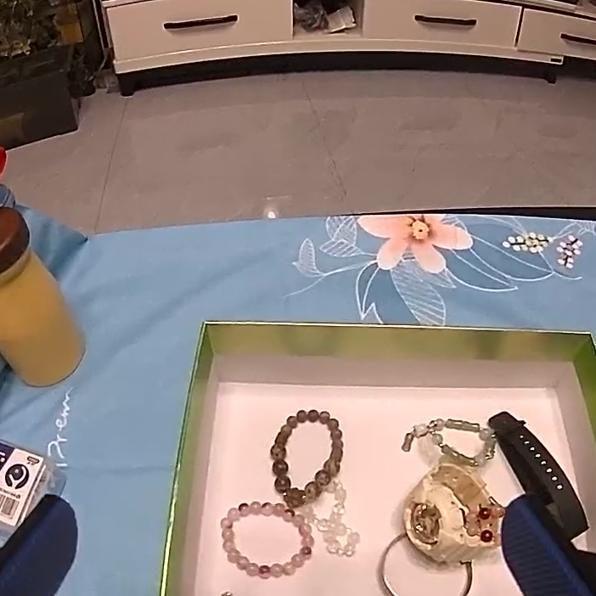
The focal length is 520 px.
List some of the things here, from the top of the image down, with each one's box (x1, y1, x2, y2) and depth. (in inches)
- dark bead bracelet: [270, 409, 343, 509], 13.1 in
- black wristband: [488, 413, 588, 540], 12.4 in

